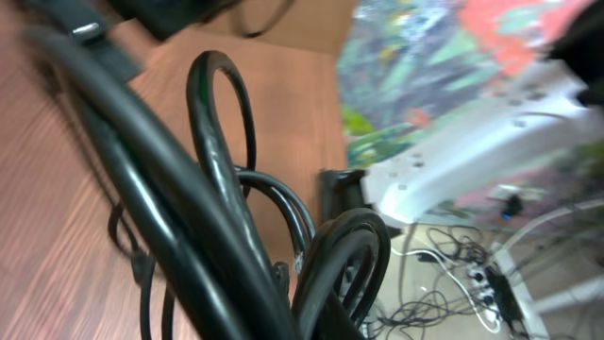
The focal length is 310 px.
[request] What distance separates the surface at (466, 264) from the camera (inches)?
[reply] It's about 56.7 inches away.
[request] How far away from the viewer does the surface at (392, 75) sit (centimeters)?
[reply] Estimated at 87.7 centimeters.
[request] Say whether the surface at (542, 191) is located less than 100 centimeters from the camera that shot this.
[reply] No.
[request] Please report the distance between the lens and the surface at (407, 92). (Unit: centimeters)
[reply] Estimated at 92.6 centimeters.
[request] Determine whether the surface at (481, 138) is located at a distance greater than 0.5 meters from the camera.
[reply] No.
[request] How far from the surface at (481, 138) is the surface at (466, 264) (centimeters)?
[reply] 142.2 centimeters or so.
